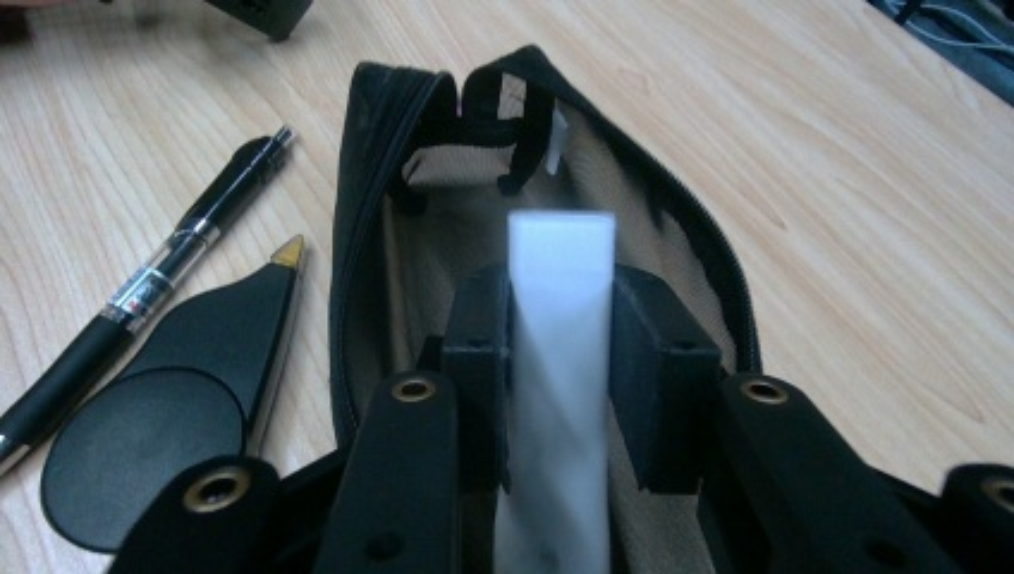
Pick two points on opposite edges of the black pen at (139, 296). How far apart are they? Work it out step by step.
Real size ≈ 1.1 cm
Opposite edges: (125, 284), (154, 309)
Apparent size = √((154 − 125)² + (309 − 284)²) = 38 px
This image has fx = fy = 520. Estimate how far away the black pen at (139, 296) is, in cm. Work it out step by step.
Distance = focal length × real size ÷ apparent size = 520 × 1.1 ÷ 38 = 15.1 cm
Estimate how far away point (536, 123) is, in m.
0.183
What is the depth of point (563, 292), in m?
0.097
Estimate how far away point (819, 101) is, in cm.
27.1
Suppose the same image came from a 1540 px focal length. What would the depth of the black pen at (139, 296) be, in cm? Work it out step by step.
Distance = focal length × real size ÷ apparent size = 1540 × 1.1 ÷ 38 = 44.6 cm
